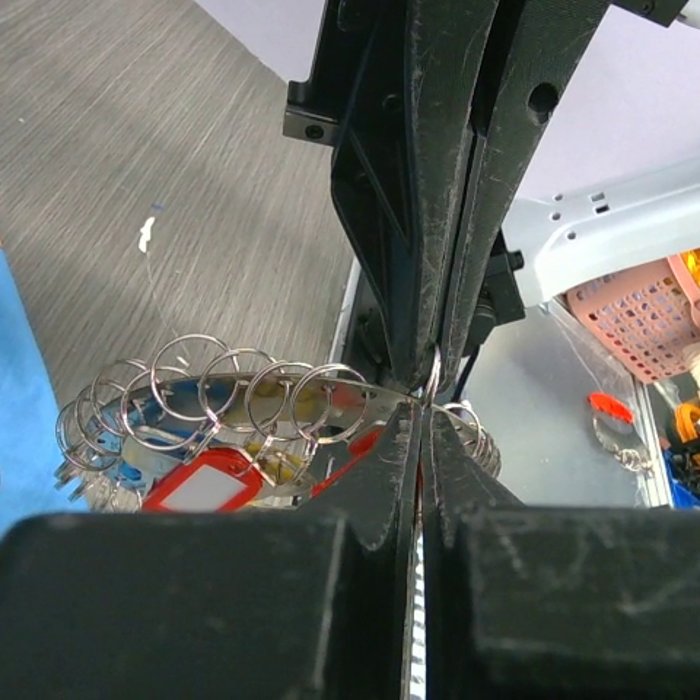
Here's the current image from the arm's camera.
Judging by eye, the blue printed cloth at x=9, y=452 is 25.2 cm from the camera.
The sideways correction needed to align the end effector with the blue printed cloth is 18.4 cm to the left.
